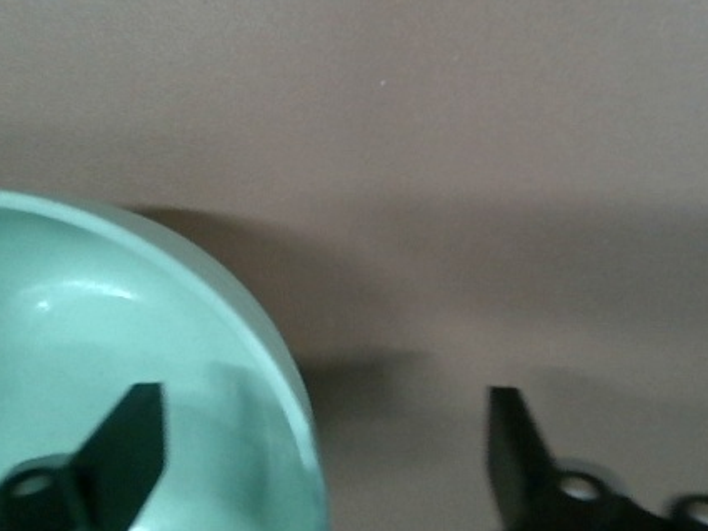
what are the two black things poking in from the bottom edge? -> they look like the fingers of the gripper that the camera is mounted on.
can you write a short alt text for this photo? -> a robot gripper's black fingers over a mint green bowl on a plain grayish-brown surface.
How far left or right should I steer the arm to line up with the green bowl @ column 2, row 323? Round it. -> 0.09 metres to the left
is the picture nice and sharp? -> no, it's fairly soft and a bit grainy, with blurry edges.
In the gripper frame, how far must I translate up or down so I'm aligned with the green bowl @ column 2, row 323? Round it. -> 0.02 metres up
